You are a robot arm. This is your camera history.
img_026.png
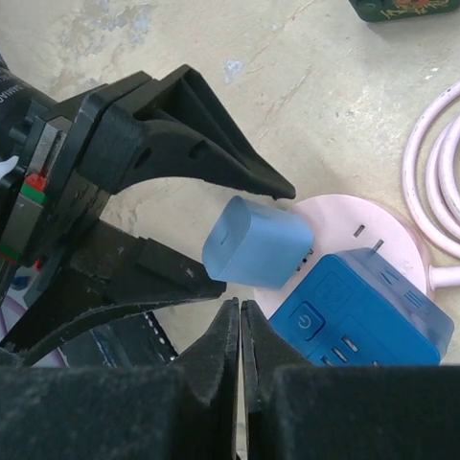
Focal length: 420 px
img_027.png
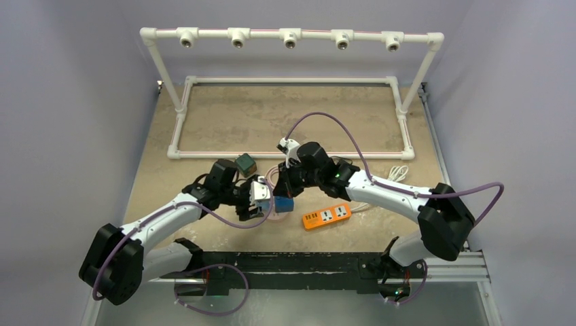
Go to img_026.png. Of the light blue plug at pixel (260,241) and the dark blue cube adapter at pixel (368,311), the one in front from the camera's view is the dark blue cube adapter.
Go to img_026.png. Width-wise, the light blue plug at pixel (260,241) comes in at 51 millimeters.
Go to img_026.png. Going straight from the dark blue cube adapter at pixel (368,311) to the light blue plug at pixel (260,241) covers 63 millimeters.
